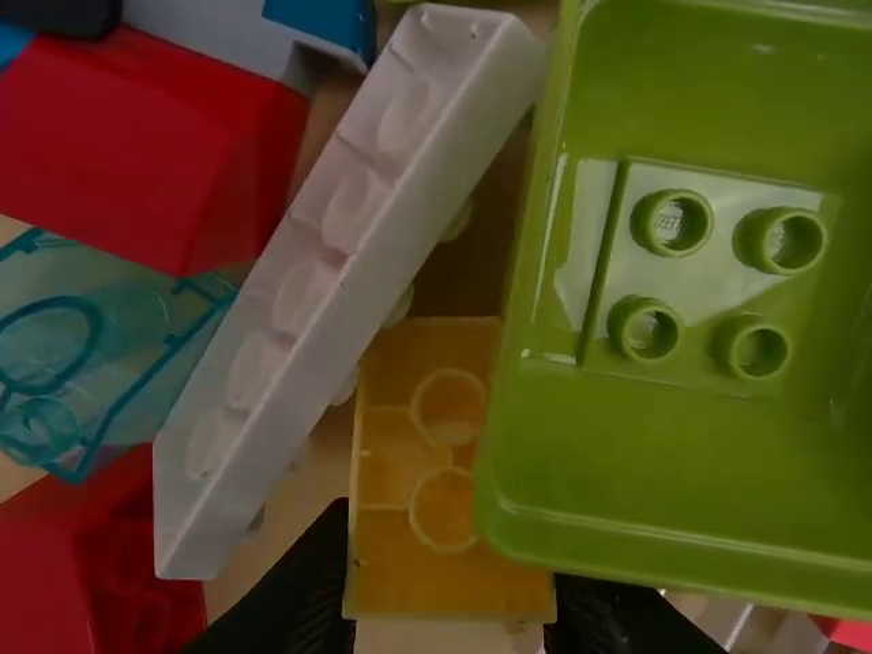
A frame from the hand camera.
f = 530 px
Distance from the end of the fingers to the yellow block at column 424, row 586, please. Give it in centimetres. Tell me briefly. The fingertips are 1.6 cm from the yellow block.
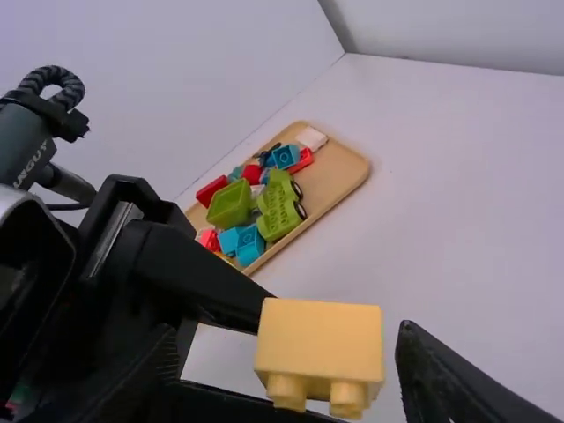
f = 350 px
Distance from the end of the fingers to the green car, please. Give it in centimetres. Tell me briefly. The fingertips are 35.6 cm from the green car.
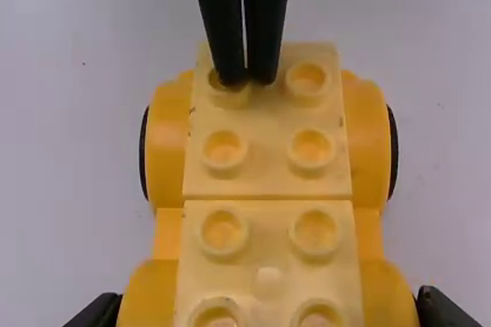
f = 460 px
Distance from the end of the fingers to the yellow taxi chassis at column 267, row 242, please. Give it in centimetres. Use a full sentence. The fingertips are 2.3 cm from the yellow taxi chassis at column 267, row 242.
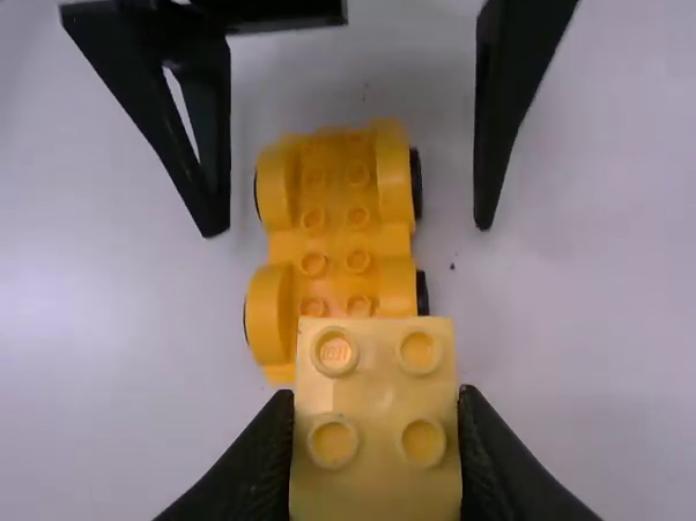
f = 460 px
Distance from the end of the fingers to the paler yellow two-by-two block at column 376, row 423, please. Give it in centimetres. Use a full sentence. The fingertips are 0.9 cm from the paler yellow two-by-two block at column 376, row 423.
